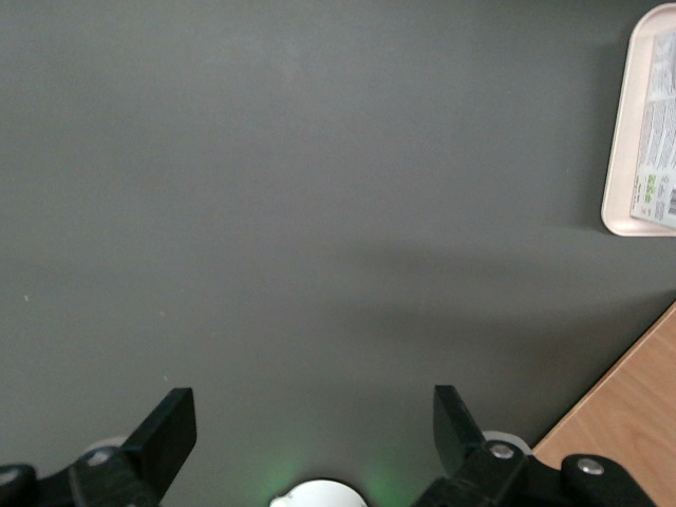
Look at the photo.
the camera and the tray near (x=619, y=157) less than 0.4 m apart?
A: Yes
B: No

B

For pixel (x=15, y=314) and pixel (x=210, y=89), whose distance to the camera is larger?
A: pixel (x=15, y=314)
B: pixel (x=210, y=89)

A

What is the distance between the tray near (x=619, y=157) and pixel (x=469, y=195), measured point to point?
A: 0.384 m
B: 1.603 m
C: 0.784 m
D: 0.188 m

D

Which of pixel (x=550, y=329) and pixel (x=323, y=41) is the camera farther from?
A: pixel (x=323, y=41)
B: pixel (x=550, y=329)

B

